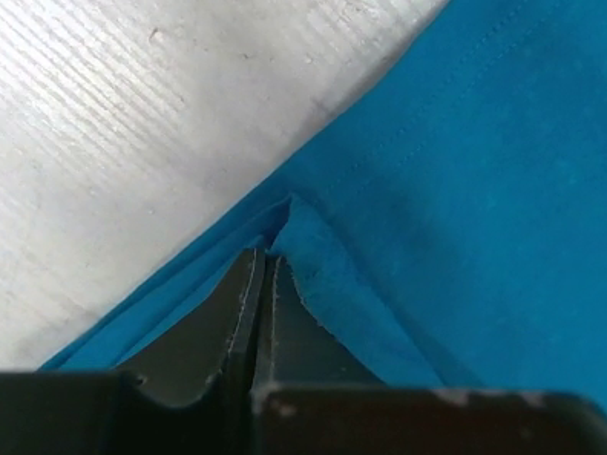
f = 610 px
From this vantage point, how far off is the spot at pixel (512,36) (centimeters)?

15.2 centimeters

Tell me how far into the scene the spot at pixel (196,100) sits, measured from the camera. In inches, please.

6.0 inches

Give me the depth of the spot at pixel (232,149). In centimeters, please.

15.9 centimeters

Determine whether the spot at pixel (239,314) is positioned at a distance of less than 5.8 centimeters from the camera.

no

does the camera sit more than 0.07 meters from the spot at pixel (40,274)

yes

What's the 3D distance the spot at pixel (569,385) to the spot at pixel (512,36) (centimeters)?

11.9 centimeters

